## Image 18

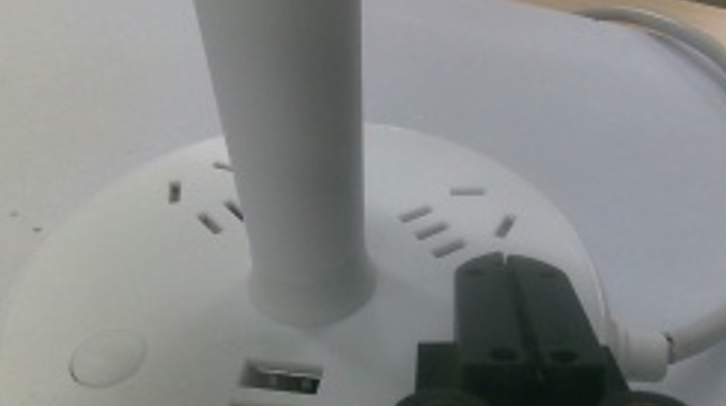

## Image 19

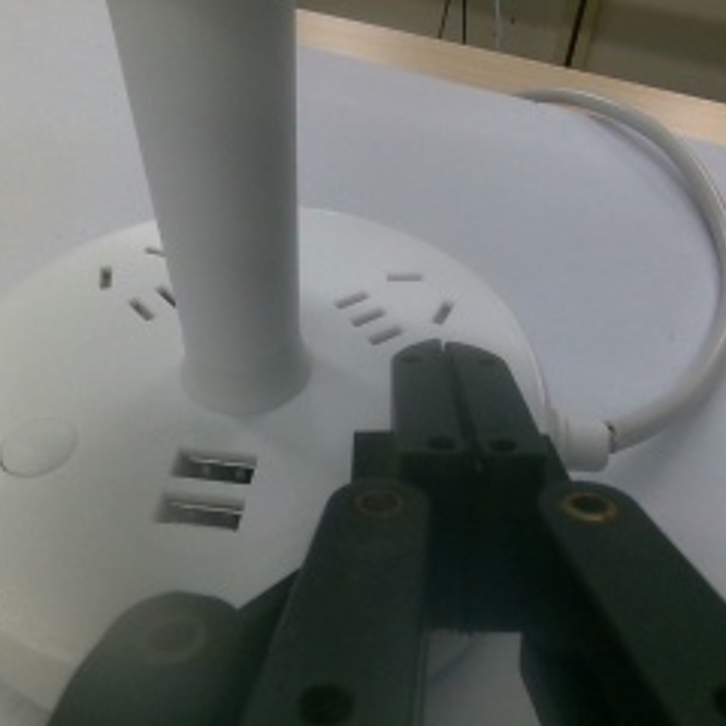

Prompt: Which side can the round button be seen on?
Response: left

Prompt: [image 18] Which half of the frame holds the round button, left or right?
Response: left

